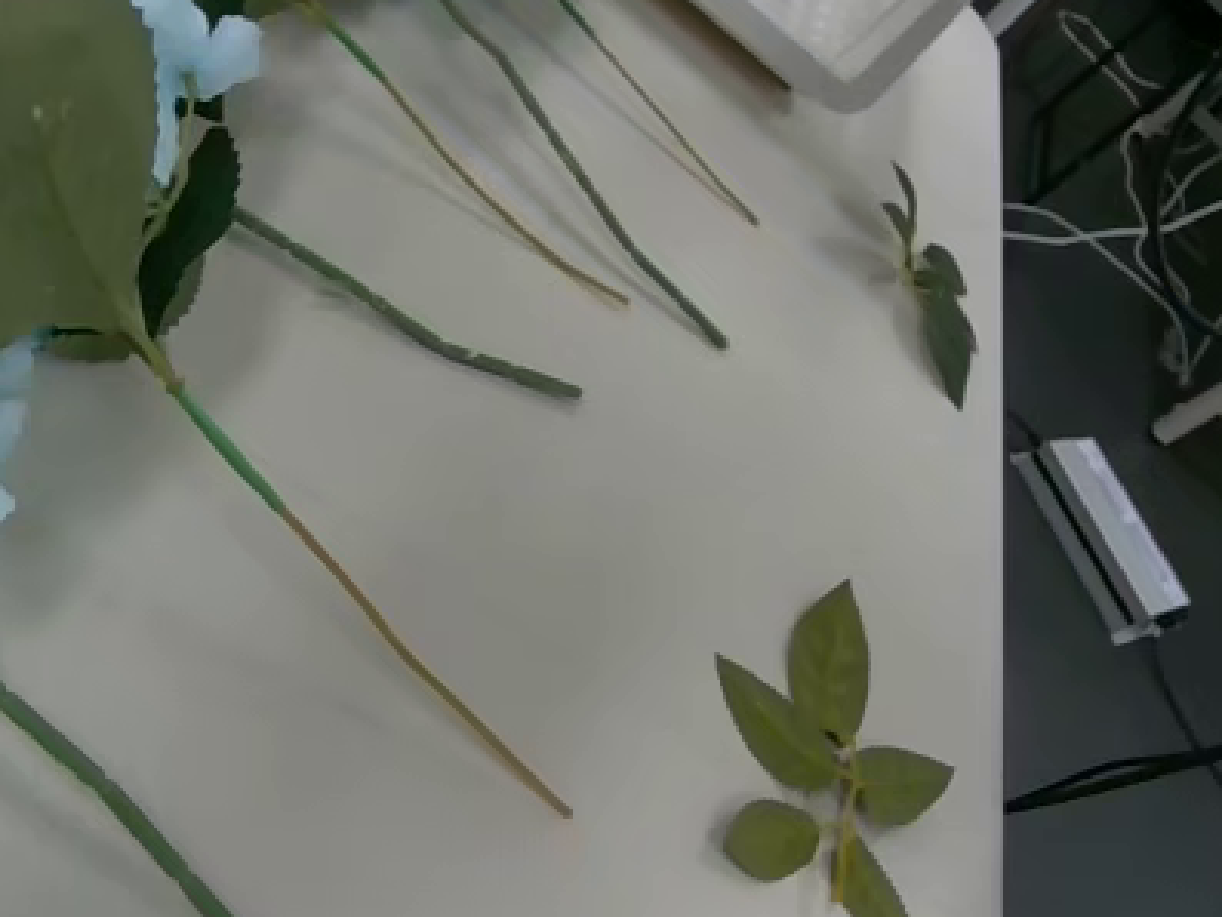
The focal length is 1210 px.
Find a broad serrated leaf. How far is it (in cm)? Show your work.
Location: (771, 727)
Endpoints: (718, 674), (829, 785)
Span in pixels = √((829 − 718)² + (785 − 674)²) = 157 px
Actual span ≈ 6.0 cm
Depth = focal length × actual span ÷ span in pixels = 1210 × 6.0 ÷ 157 = 46.2 cm
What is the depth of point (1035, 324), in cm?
266.9
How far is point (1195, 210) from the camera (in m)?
3.485
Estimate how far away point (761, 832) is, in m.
0.428
